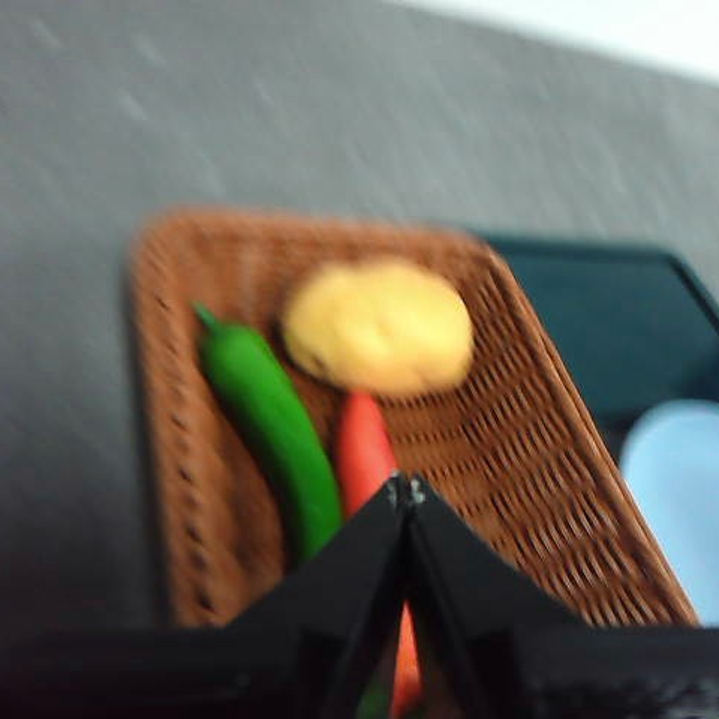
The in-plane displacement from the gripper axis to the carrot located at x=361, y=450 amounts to 20 mm to the left and 68 mm down.
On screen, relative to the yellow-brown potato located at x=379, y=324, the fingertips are lower.
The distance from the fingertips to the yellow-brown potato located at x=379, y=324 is 181 mm.
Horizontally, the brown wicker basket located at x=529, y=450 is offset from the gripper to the right.
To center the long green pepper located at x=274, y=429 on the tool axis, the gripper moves 54 mm to the left and 53 mm down.
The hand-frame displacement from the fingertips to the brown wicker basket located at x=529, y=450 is 59 mm to the right, 84 mm down and 187 mm forward.
